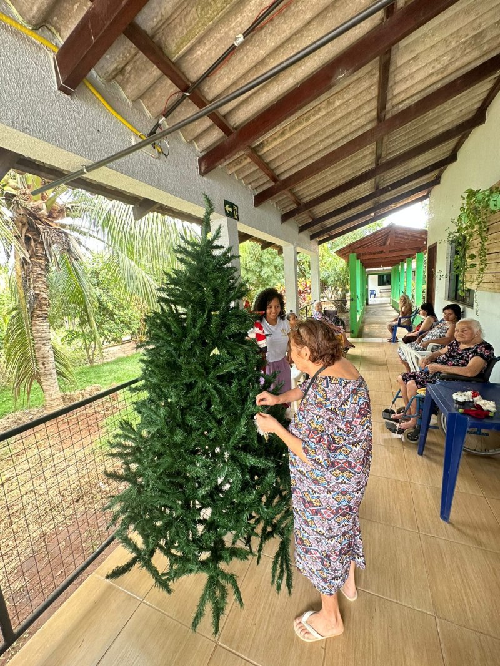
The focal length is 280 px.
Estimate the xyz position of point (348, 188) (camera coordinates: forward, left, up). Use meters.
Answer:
(4.41, -1.57, 2.31)

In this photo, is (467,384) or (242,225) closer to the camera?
(467,384)

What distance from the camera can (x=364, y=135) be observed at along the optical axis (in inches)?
119

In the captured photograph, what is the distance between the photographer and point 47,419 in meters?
1.41

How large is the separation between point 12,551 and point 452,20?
6.78 metres

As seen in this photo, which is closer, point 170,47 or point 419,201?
point 170,47

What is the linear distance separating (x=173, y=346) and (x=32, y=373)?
353cm

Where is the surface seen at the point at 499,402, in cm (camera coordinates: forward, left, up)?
(194, -175, -49)

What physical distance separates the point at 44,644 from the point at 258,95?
11.4 feet

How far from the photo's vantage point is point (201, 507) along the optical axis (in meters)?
1.19

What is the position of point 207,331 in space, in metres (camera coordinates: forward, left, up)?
(1.18, 0.18, 0.01)

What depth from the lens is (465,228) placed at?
10.4ft

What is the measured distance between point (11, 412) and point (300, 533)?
25.6 ft

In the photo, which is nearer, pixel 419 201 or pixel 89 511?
pixel 89 511

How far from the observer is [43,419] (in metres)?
1.40

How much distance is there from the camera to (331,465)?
1.11m

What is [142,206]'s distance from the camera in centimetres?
284

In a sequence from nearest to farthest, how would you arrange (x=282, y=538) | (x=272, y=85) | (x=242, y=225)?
(x=282, y=538) → (x=272, y=85) → (x=242, y=225)

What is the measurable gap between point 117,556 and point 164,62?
9.84 ft

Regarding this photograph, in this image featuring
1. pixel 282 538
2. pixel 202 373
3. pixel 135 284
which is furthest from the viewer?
pixel 135 284

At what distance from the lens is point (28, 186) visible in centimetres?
346

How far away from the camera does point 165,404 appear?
1135mm

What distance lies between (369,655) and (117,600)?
1.28m
